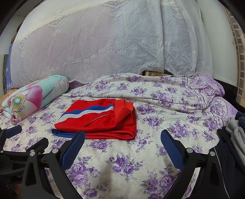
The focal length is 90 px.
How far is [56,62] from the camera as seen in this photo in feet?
1.568

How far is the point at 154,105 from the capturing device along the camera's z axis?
1.121ft

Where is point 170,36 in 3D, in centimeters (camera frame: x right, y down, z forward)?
(26.5, -37.7, 36.5)

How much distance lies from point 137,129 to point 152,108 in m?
0.114

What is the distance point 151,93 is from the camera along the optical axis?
35.9 centimetres

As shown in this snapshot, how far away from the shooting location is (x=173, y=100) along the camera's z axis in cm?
33.2

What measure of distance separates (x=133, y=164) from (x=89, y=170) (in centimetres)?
8.1

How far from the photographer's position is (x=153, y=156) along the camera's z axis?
0.524ft

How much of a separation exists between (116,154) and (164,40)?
0.544m

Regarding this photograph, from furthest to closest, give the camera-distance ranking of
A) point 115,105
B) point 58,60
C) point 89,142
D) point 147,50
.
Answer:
point 58,60 → point 147,50 → point 115,105 → point 89,142

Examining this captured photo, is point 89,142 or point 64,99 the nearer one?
point 89,142

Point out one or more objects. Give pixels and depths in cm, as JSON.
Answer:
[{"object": "crumpled floral sheet", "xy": [168, 92], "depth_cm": 37.7}]

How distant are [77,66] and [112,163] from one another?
1.851 ft

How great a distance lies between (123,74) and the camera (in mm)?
456

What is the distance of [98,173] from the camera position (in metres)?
0.126

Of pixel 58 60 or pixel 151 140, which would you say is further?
pixel 58 60

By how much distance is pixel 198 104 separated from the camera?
1.012 feet

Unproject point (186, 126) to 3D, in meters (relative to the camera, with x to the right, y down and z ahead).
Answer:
(0.195, 0.066, 0.232)
